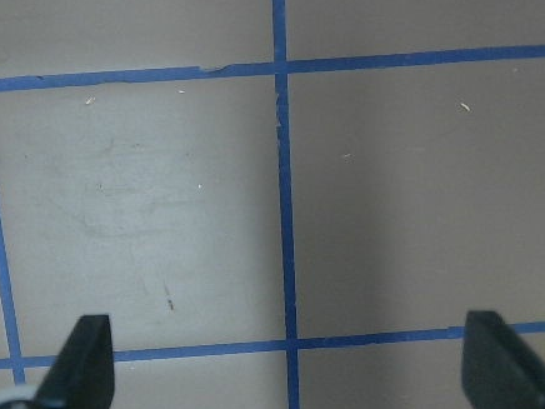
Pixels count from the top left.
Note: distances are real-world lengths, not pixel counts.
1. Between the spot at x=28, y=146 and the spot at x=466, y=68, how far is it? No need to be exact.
36cm
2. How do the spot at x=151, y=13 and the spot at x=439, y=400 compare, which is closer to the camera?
the spot at x=151, y=13
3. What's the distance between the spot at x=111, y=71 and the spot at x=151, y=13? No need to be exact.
6cm
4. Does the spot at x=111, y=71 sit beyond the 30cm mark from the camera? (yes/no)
yes
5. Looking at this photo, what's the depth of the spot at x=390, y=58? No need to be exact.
46cm
